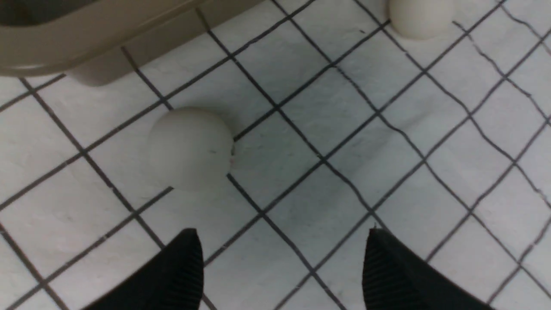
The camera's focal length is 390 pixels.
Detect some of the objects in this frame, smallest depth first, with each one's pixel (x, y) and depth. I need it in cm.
1. brown plastic container: [83, 40], 11.5 cm
2. white ball: [190, 149], 18.3 cm
3. white ball: [413, 19], 24.2 cm

